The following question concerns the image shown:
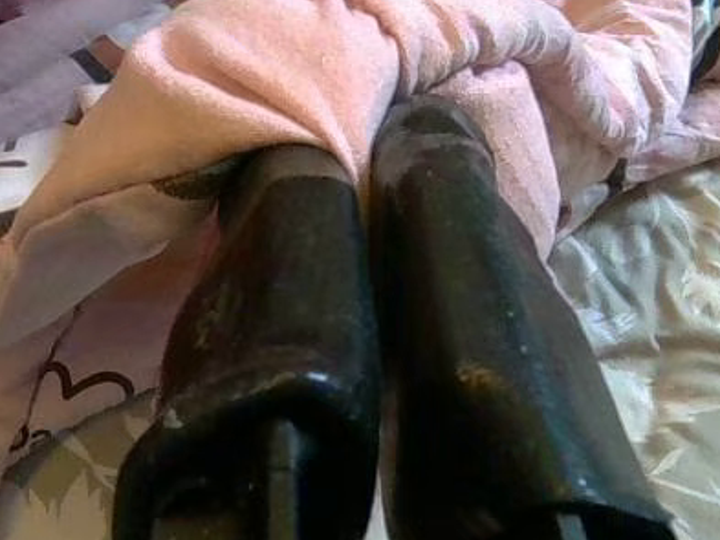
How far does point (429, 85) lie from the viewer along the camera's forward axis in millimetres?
96

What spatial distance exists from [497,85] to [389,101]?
0.088 feet

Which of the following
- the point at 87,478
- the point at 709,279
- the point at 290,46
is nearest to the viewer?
the point at 290,46

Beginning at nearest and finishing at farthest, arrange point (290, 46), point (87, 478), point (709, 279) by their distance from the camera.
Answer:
point (290, 46)
point (87, 478)
point (709, 279)

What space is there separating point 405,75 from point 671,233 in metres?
0.375

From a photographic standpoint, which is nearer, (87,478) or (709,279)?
(87,478)

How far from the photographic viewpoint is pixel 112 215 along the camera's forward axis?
0.089m

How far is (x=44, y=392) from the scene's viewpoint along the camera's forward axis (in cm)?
32.5

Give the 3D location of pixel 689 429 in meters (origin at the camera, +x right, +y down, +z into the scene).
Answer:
(0.165, 0.080, 0.374)

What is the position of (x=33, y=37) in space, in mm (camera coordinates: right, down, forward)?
(-170, -121, 369)

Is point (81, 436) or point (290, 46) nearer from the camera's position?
point (290, 46)

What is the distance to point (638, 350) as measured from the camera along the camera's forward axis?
39.3 centimetres

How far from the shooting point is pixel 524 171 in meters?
0.113

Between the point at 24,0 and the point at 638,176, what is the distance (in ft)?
1.171

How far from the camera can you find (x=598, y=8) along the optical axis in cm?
38.6

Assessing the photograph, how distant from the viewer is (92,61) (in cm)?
37.8

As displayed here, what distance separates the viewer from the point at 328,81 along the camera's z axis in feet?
0.266

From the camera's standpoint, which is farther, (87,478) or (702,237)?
(702,237)

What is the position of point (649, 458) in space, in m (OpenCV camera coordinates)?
(0.141, 0.093, 0.367)

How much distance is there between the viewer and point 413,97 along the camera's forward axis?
0.092m

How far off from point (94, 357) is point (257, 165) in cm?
28.1

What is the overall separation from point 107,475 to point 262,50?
29.7cm
